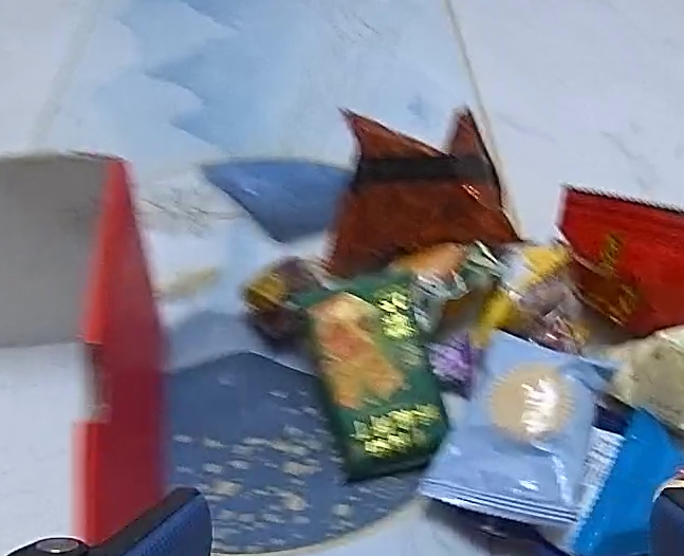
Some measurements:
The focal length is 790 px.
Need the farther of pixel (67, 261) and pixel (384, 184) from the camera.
Pixel (384, 184) is farther.

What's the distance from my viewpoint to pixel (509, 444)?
Pixel (509, 444) sits about 303 millimeters away.

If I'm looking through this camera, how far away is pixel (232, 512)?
Approximately 313 millimeters.

